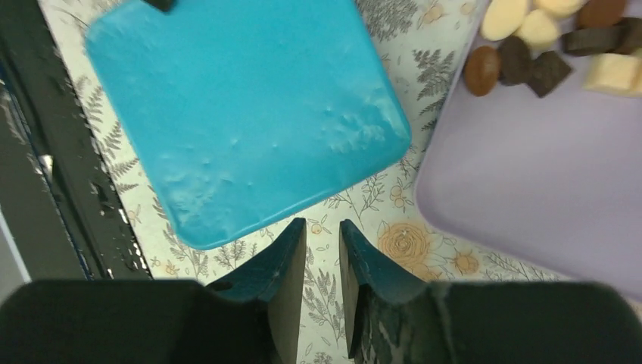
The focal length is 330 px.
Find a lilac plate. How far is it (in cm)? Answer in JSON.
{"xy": [529, 183], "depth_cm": 26.7}
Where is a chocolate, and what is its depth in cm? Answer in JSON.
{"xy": [551, 70], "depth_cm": 24.2}
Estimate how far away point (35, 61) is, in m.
0.303
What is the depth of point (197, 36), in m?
0.221
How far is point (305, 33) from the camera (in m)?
0.213
